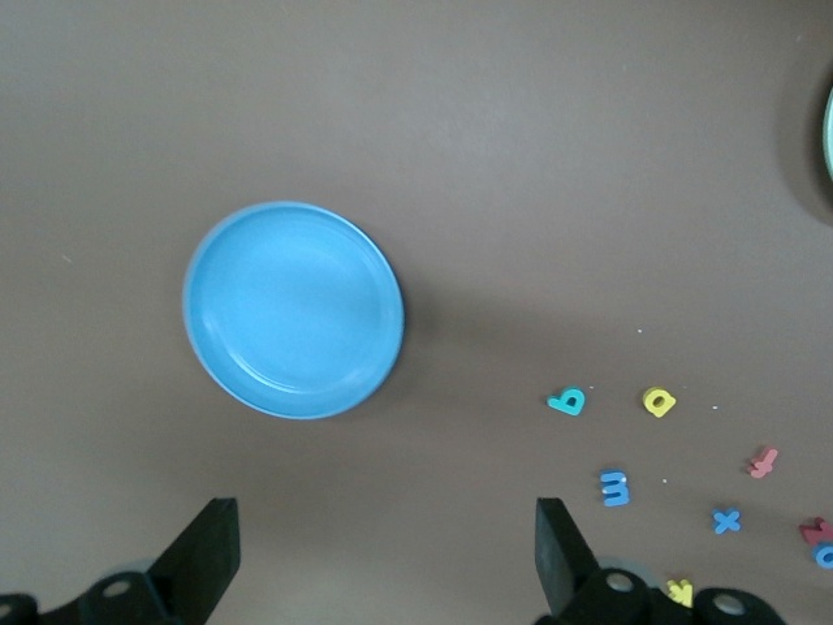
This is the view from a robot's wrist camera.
the blue plate located at (293,311), width

Somewhere near 197 mm.

